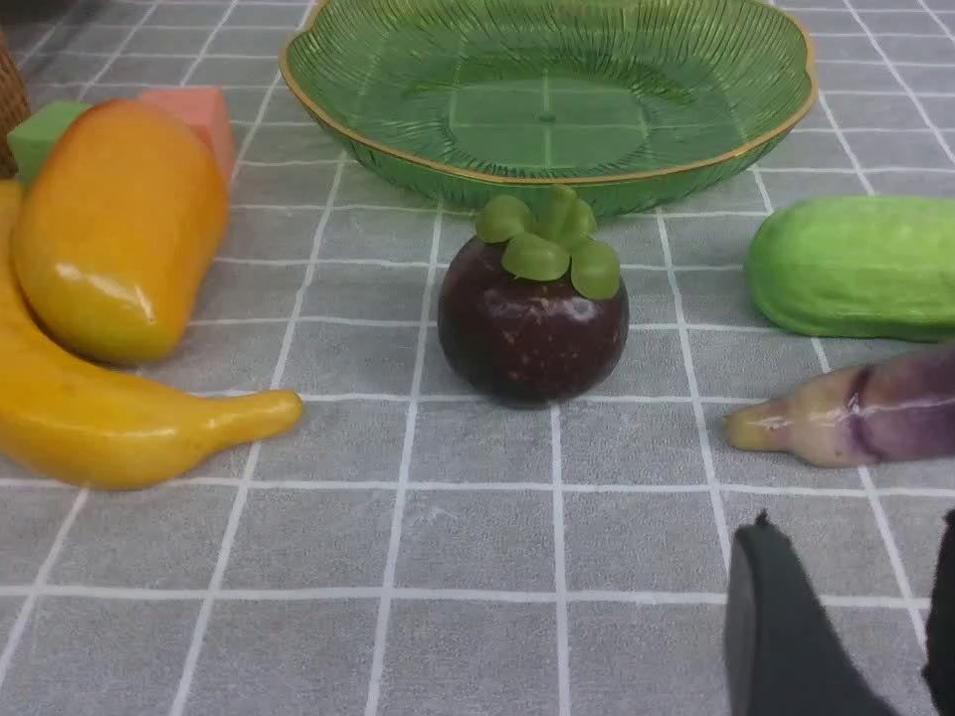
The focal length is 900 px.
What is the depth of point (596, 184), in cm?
34.9
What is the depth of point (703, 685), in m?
0.231
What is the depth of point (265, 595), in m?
0.250
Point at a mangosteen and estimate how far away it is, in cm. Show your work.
Position in the image: (534, 299)
Edge pixels: (511, 195), (548, 402)
Span in the image = sqrt((548 - 511)^2 + (402 - 195)^2) = 210 px
True span: about 6.7 cm
Depth = focal length * true span / span in the image = 900 * 6.7 / 210 = 28.7 cm
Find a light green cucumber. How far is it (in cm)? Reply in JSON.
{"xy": [923, 269], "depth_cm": 30.6}
